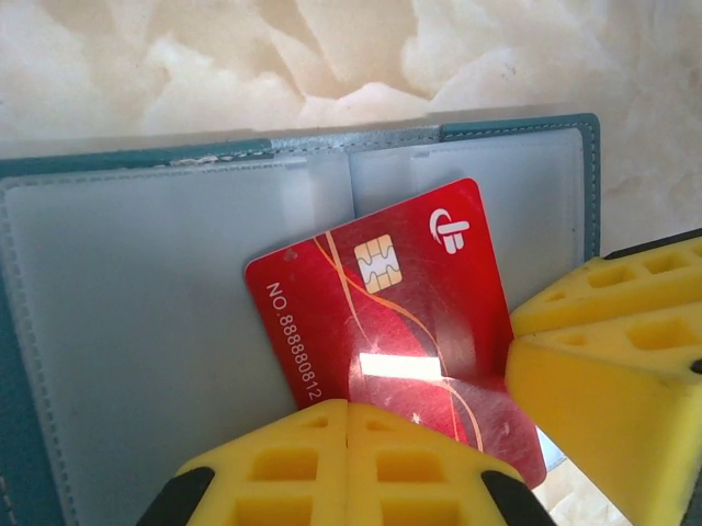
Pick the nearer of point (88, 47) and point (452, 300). Closer: point (88, 47)
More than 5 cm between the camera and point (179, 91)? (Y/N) Y
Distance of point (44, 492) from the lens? Somewhere near 7.0 cm.
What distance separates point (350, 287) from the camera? It's 8.9 cm away.
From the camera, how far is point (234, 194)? Looks like 8.4 cm.
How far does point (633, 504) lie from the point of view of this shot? About 7.7 cm from the camera.
